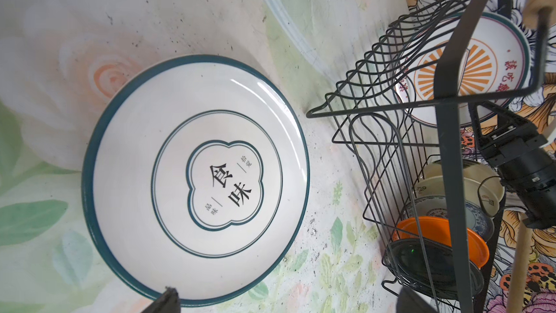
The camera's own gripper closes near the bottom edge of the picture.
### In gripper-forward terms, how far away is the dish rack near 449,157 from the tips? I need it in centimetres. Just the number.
10.5

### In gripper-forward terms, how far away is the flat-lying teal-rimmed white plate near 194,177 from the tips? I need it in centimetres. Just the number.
9.1

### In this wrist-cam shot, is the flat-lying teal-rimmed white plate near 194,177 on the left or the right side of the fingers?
left

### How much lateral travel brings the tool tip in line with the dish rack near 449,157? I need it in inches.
right 5.3

